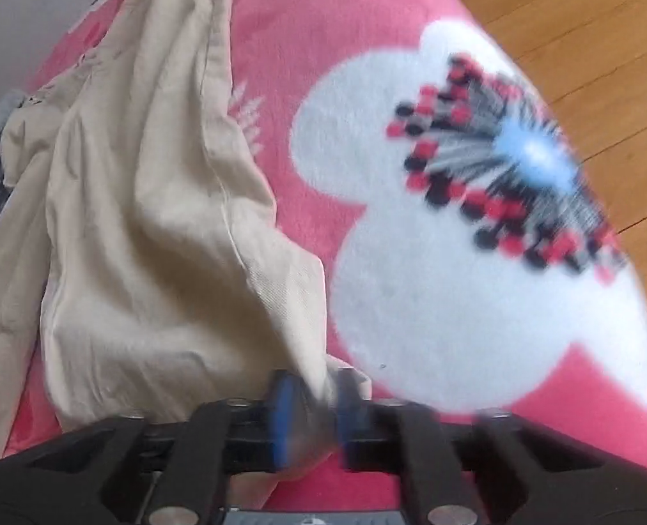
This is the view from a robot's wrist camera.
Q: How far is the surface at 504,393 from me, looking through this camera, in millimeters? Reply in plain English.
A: The camera sees the surface at 504,393 at a depth of 170 millimeters.
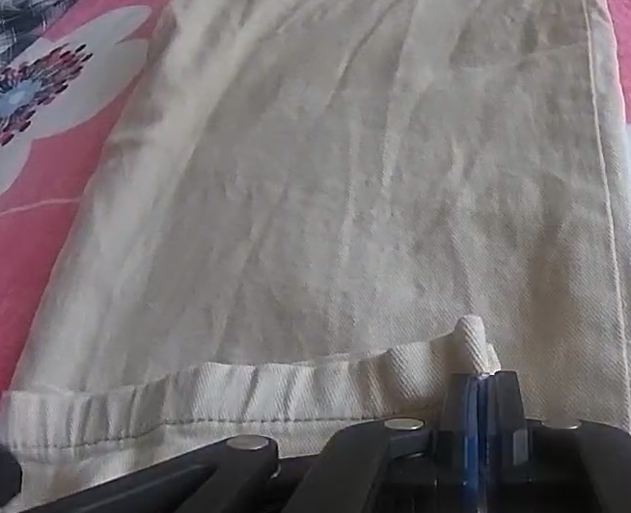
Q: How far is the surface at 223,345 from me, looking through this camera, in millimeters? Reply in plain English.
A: The camera sees the surface at 223,345 at a depth of 223 millimeters.
